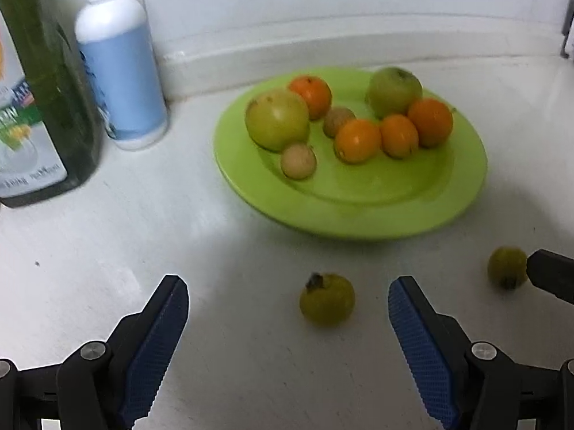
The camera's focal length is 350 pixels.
The small green fruit at x=328, y=299 width in cm? Leave out the unit. 2.8
The white bench at x=234, y=402 — depth in cm? Leave out the unit. 15.1
Range to the small green fruit at x=328, y=299 in cm? Leave out the unit. 16.7
